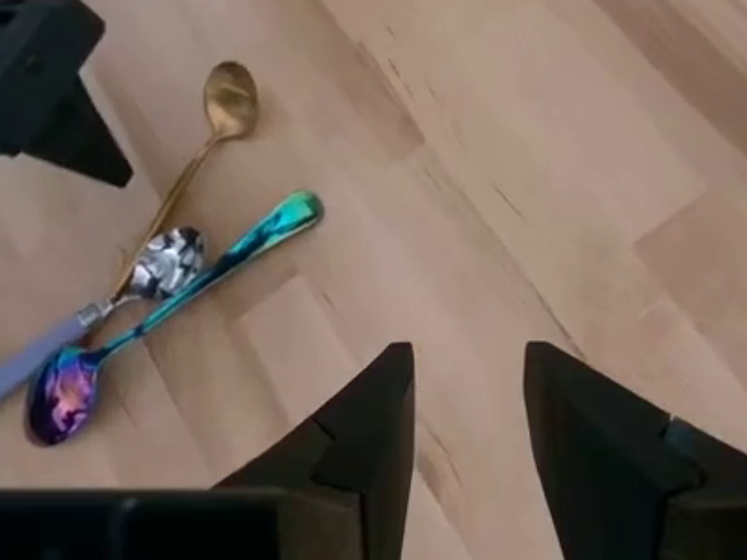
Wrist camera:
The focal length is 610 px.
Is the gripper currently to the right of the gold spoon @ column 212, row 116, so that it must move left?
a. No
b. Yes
b
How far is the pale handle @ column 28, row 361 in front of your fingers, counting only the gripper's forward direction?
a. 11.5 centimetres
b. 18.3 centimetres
b
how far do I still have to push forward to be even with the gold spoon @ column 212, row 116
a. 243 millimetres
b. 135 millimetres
a
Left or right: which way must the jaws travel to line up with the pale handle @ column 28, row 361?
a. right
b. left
b
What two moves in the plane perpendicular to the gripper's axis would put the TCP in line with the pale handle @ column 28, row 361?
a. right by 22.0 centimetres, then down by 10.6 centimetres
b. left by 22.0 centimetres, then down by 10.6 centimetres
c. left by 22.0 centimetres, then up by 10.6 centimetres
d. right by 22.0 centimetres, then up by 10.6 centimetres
b
